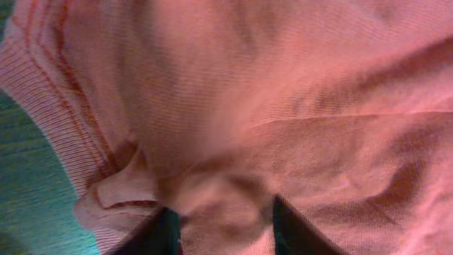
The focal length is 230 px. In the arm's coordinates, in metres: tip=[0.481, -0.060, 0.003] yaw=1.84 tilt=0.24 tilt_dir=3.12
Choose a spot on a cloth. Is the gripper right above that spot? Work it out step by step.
Cloth: at (209, 105)
Going straight down, the gripper lands at: (225, 209)
Offset right in the picture ≈ -0.005 m
Offset up in the picture ≈ 0.044 m
Picture right, in the arm's axes = (cos(yaw), sin(yaw)) = (cos(1.84), sin(1.84)) = (-0.266, 0.964)
Picture up, in the arm's axes = (-sin(yaw), cos(yaw)) = (-0.964, -0.266)
Move = offset right · picture right + offset up · picture up = -0.005 · (-0.266, 0.964) + 0.044 · (-0.964, -0.266) = (-0.041, -0.017) m
Target = tip + move = (0.481, -0.060) + (-0.041, -0.017) = (0.440, -0.077) m
Distance to move = √((-0.041)² + (-0.017)²) = 0.044 m
Lined up (within 0.02 m)? 0.044 ≥ 0.02, so no
